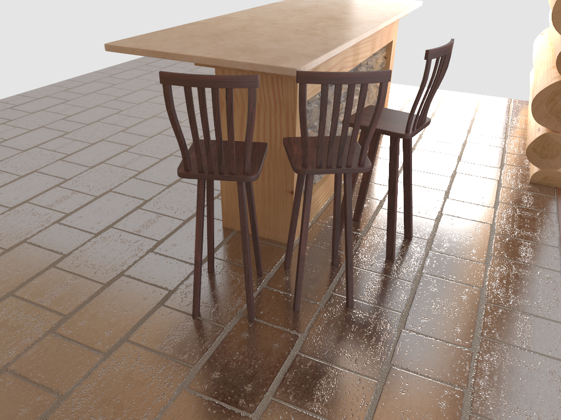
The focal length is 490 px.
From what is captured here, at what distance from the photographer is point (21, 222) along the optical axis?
11.3ft

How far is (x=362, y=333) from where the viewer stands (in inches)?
100.0

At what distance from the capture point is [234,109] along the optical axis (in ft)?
9.74

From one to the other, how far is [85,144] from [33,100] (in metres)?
1.75

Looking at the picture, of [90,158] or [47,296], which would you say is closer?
[47,296]

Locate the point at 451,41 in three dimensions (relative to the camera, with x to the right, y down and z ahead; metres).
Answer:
(0.93, -0.92, 2.66)

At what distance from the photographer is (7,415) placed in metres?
2.08

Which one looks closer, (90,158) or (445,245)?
(445,245)

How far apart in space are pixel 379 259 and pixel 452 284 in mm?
465

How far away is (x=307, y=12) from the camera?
4.00 metres

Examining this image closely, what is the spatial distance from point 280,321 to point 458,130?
11.7ft

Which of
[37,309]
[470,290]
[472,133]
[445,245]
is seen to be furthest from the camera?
[472,133]

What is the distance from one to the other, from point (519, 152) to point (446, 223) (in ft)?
5.80

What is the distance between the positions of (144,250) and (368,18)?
2412 mm

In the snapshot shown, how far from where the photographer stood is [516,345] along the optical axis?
2486mm

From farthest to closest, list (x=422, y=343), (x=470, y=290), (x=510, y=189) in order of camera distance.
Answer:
(x=510, y=189), (x=470, y=290), (x=422, y=343)

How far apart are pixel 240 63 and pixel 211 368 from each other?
1500mm

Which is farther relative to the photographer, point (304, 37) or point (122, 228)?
point (122, 228)

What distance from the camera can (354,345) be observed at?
2468 mm

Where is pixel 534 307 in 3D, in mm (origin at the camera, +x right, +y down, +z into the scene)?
(1440, 550, 2749)

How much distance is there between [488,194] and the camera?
155 inches

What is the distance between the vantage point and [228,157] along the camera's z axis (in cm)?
238

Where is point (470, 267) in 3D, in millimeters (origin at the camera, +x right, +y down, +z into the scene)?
(1200, 362, 3072)
